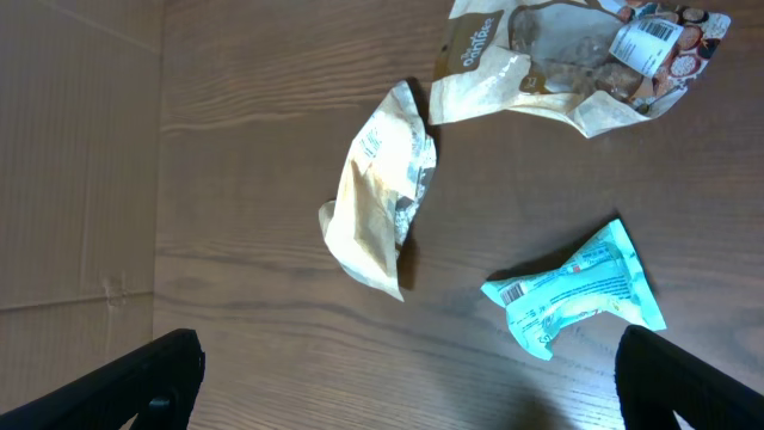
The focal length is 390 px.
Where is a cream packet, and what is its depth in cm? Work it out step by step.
Location: (381, 190)
Endpoints: (355, 278), (403, 81)
Span in pixels = sqrt((403 - 355)^2 + (278 - 81)^2) = 203 px
Physical span ≈ 20.7 cm
Distance from the camera = focal length * physical span / span in pixels = 390 * 20.7 / 203 = 39.8 cm
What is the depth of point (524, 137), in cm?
36.3
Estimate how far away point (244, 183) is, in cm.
52.8
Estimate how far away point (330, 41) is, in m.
0.470
